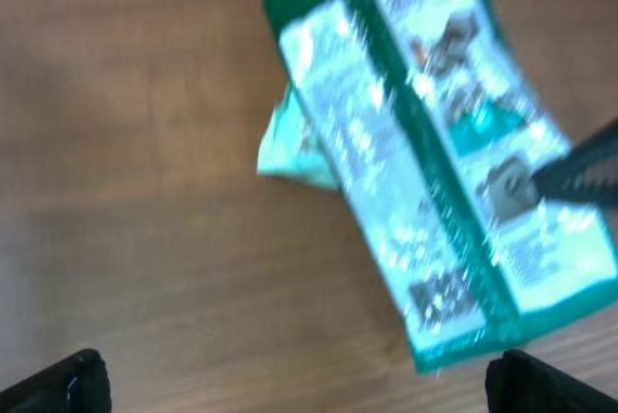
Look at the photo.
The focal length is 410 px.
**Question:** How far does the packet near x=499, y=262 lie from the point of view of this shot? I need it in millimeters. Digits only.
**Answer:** 241

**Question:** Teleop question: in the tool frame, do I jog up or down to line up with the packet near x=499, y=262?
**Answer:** down

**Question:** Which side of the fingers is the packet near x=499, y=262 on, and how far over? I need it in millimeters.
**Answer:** 116 to the right

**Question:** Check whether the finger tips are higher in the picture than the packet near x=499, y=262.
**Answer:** no

